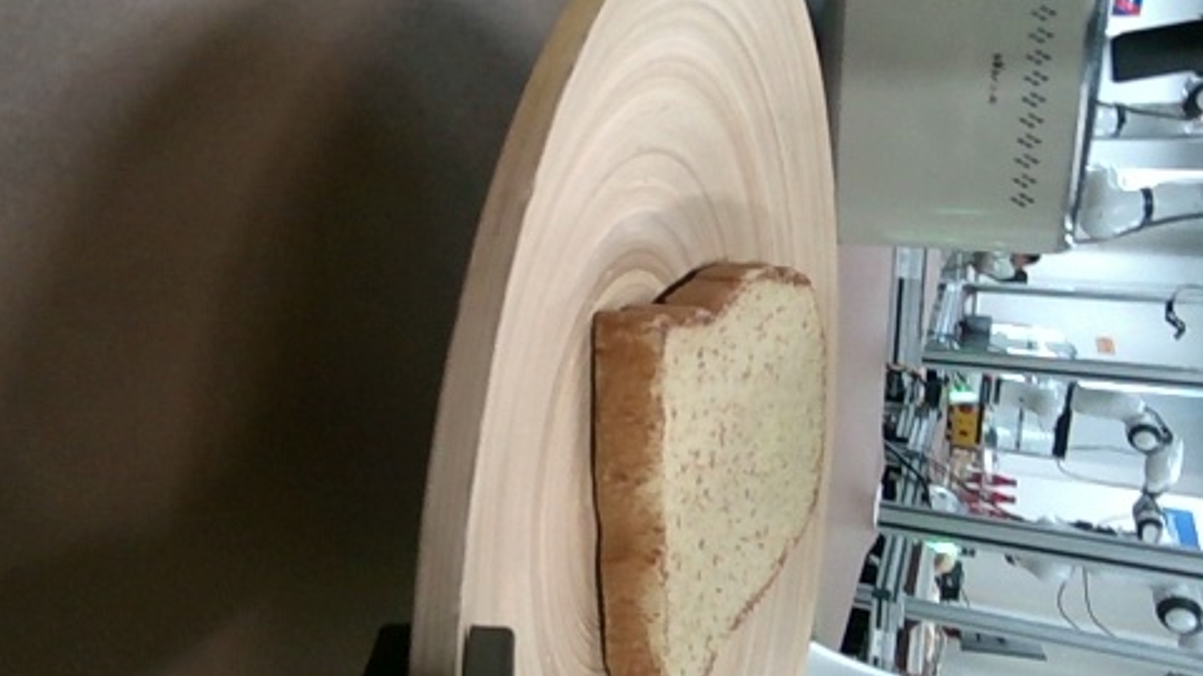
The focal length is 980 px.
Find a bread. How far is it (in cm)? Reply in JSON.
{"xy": [709, 373], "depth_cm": 25.3}
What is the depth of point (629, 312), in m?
0.24
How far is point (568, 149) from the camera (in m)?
0.20
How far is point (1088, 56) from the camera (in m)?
0.61
